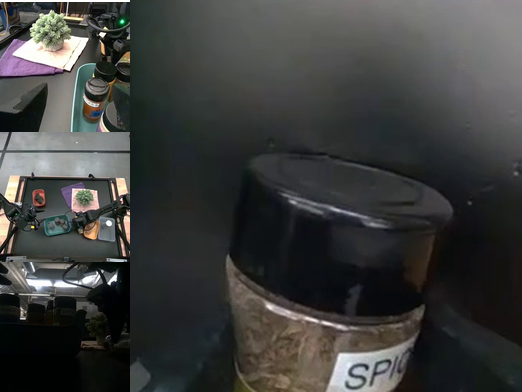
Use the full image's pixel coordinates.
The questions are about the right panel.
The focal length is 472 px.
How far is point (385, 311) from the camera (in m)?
0.09
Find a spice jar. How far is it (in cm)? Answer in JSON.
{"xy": [323, 313], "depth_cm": 8.4}
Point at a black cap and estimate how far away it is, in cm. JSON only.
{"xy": [334, 244], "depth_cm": 8.0}
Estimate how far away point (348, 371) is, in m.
0.09
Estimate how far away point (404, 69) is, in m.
0.11
